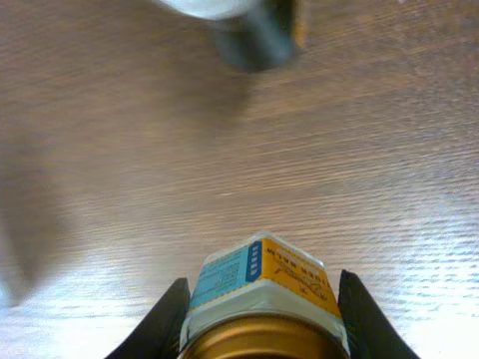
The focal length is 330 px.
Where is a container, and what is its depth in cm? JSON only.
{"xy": [263, 312], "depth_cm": 6.5}
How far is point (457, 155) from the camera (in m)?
0.154
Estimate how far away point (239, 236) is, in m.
0.196
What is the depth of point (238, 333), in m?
0.063
